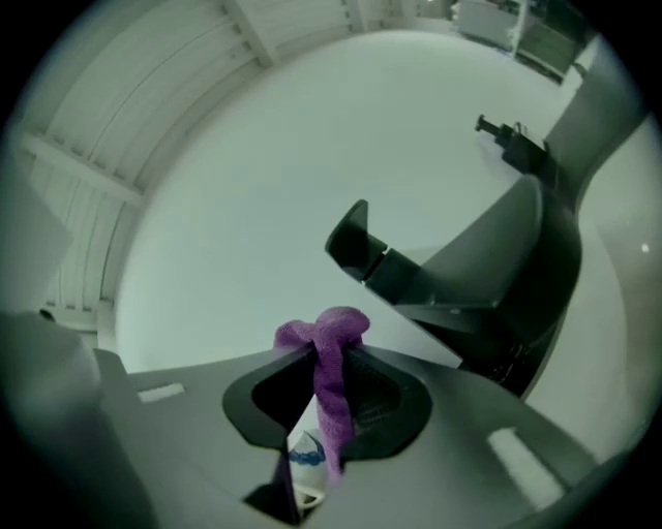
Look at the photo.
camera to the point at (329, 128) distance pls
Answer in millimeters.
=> 278 mm
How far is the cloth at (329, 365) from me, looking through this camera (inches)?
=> 3.5 in
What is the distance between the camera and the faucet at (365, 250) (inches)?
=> 5.2 in
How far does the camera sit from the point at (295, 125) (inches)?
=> 12.3 in
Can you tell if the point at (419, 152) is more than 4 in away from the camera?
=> yes
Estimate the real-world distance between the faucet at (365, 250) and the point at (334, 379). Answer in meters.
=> 0.101 m
